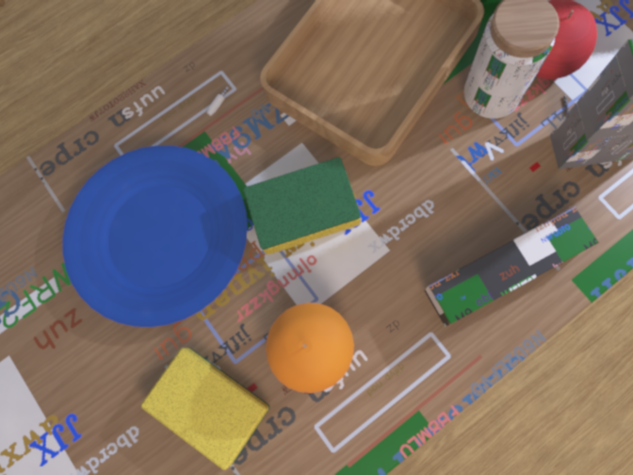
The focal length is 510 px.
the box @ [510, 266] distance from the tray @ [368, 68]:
27.9cm
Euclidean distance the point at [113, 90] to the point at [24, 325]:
131.0cm
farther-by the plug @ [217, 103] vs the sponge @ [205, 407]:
9.4cm
